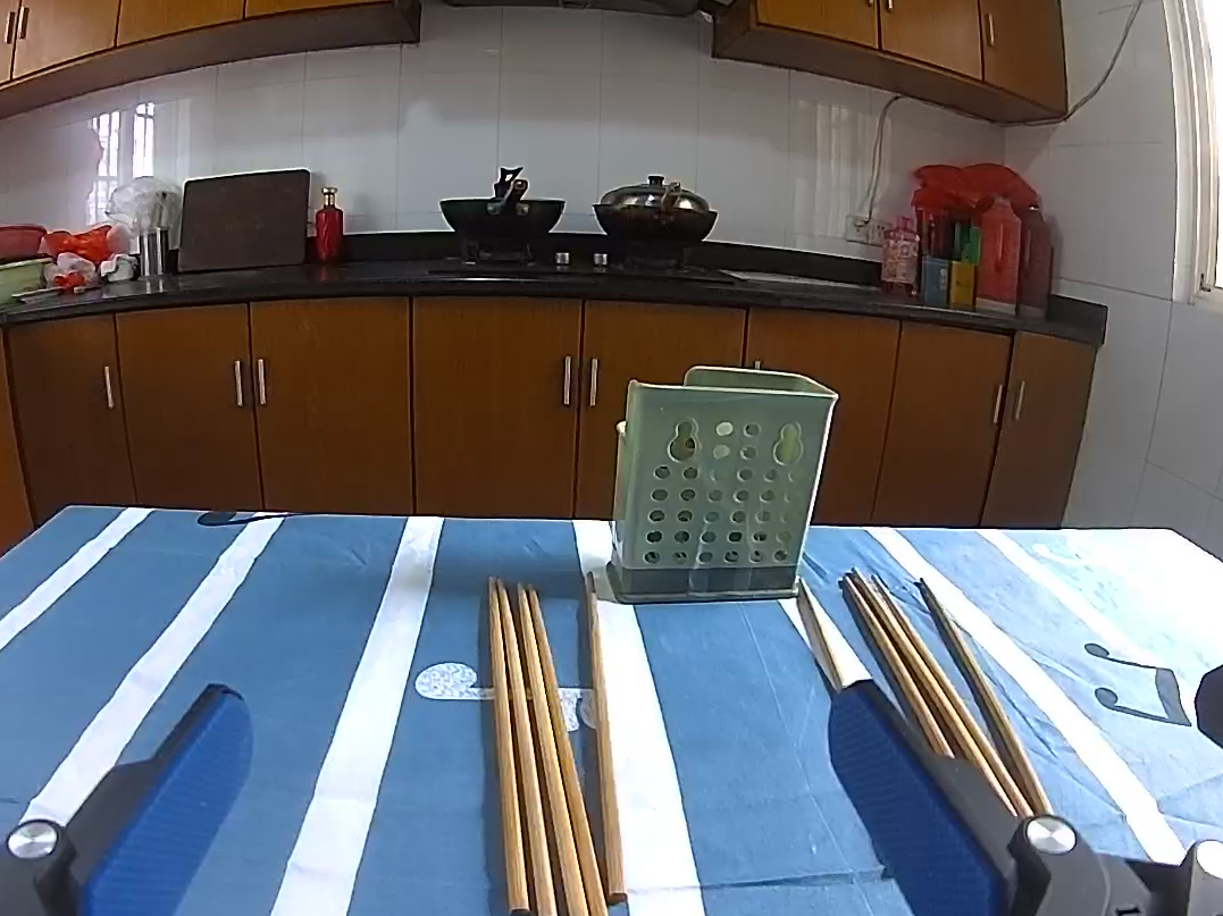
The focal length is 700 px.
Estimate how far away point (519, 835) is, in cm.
25.3
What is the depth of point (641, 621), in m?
0.425
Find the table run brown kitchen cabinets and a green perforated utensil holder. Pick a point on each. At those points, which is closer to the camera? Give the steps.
Table run brown kitchen cabinets: pixel (491, 406), depth ~ 154.6 cm
Green perforated utensil holder: pixel (723, 492), depth ~ 42.1 cm
Compare the depths: 42.1 < 154.6
Answer: green perforated utensil holder
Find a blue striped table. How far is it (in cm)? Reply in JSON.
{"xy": [116, 667], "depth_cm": 33.5}
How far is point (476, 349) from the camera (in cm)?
149.7
